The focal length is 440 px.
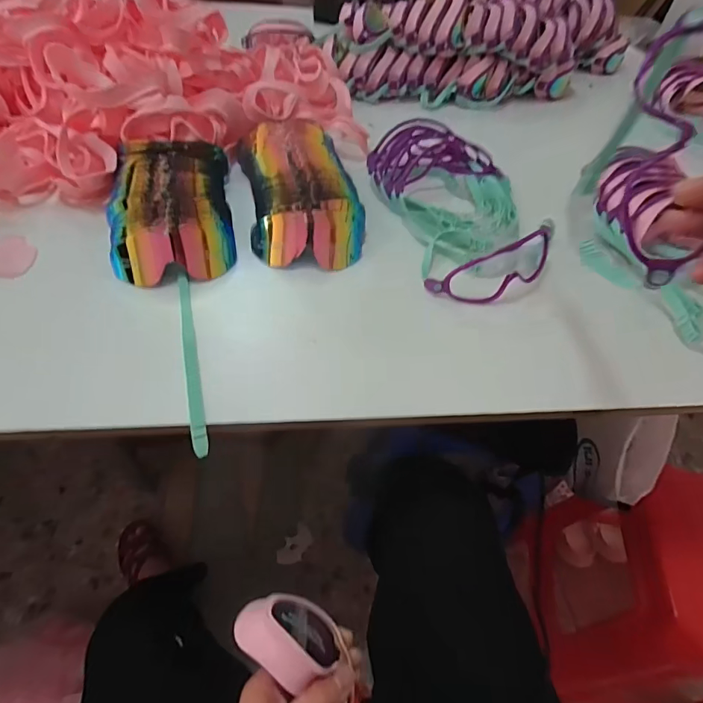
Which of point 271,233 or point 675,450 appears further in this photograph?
point 675,450

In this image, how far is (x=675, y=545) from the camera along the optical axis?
23.83 inches

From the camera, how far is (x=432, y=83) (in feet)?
2.671

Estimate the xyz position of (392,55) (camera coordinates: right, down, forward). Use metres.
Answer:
(0.075, -0.535, 0.800)

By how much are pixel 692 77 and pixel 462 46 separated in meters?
0.433

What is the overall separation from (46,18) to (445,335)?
0.638 meters

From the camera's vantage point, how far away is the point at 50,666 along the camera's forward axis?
2.427ft

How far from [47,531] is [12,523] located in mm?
111

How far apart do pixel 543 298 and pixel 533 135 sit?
0.508 m

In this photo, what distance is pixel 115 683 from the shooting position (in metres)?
0.471

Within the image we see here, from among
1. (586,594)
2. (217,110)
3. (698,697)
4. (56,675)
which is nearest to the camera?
(217,110)

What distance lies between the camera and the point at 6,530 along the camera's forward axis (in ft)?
3.327

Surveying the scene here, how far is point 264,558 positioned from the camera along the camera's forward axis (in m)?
1.003

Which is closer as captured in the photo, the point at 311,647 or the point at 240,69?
the point at 311,647

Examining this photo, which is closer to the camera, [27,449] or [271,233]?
[271,233]

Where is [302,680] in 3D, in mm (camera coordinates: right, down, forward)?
(-33, 221, 297)

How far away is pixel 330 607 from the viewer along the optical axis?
0.942 metres

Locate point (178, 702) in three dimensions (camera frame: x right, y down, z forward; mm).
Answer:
(-186, 379, 478)

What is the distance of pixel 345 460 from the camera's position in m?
1.175

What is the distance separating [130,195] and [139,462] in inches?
28.31

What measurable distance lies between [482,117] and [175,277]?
25.69 inches

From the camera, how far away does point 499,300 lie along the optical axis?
504 millimetres

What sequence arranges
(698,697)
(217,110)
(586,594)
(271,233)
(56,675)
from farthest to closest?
(586,594)
(698,697)
(56,675)
(217,110)
(271,233)
